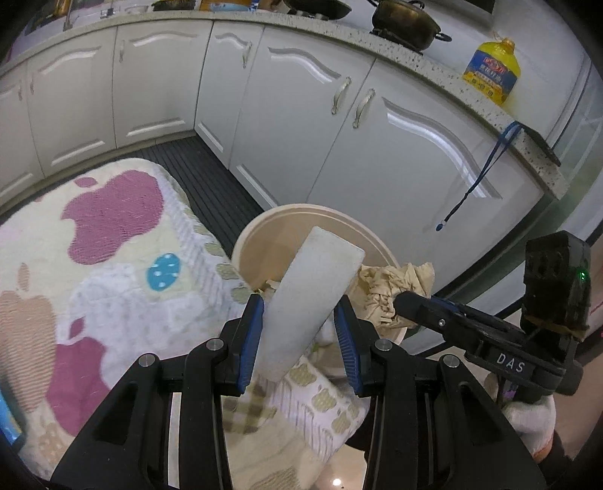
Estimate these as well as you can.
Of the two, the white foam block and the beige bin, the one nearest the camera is the white foam block.
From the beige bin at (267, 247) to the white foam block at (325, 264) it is 282 mm.
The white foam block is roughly 28 mm across.
